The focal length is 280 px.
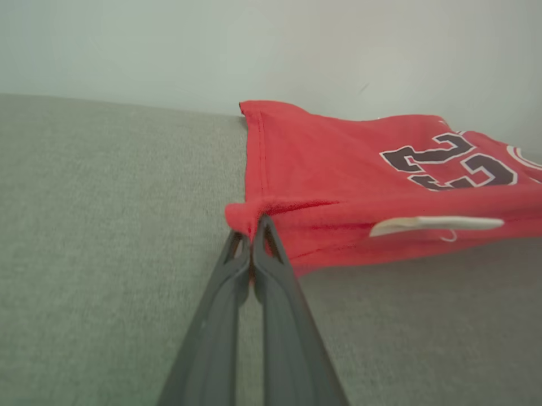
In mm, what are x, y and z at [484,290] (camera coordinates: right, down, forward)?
(137, 57, 179)

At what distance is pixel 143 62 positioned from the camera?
0.38 m

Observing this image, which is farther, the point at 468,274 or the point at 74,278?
the point at 468,274

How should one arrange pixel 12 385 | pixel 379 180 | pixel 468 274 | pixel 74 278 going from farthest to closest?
pixel 379 180 > pixel 468 274 > pixel 74 278 > pixel 12 385

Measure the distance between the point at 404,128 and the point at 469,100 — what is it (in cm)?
32.1

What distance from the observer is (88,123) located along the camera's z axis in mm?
220

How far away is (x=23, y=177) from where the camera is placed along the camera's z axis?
0.16 meters

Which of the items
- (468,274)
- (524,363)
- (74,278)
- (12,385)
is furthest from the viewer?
(468,274)

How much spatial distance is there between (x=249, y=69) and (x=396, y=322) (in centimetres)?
39.0

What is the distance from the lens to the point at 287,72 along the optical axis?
428 mm

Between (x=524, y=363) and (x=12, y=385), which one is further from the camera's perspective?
(x=524, y=363)

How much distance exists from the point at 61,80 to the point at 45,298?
1.290ft

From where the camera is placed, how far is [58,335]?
0.338ft

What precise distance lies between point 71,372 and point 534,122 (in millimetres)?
808

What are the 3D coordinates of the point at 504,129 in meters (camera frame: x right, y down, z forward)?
(0.469, -0.148, 0.574)

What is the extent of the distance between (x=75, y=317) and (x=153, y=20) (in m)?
0.38

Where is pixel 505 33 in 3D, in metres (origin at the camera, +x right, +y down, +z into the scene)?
(0.367, -0.267, 0.444)

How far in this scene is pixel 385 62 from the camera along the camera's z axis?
0.45 metres

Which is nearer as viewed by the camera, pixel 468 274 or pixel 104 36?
pixel 468 274

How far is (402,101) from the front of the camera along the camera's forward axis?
497 millimetres

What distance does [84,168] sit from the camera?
0.572 feet

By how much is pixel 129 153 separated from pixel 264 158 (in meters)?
0.10

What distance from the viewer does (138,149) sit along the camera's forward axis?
0.20m
